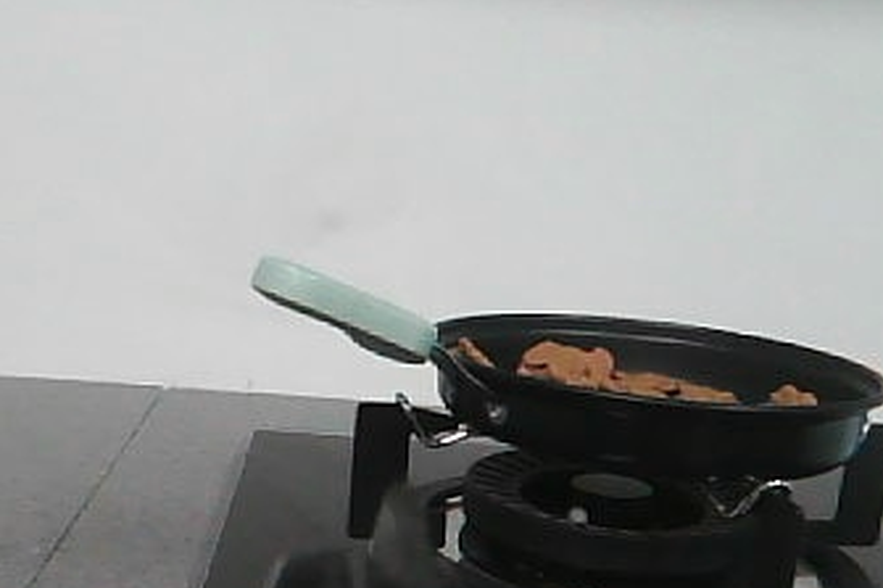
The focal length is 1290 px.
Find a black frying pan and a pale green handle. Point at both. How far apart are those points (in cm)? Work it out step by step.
Black frying pan: at (665, 415), depth ≈ 39.3 cm
Pale green handle: at (343, 307), depth ≈ 39.1 cm
Offset across the image ≈ 10.3 cm
Depth offset = 39.3 − 39.1 = 0.2 cm
Distance = √(offset across the image² + depth offset²) = √(10.3² + 0.2²) = 10.3 cm
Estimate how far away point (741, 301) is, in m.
0.748
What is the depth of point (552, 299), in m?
0.747
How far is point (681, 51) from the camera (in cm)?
71.3
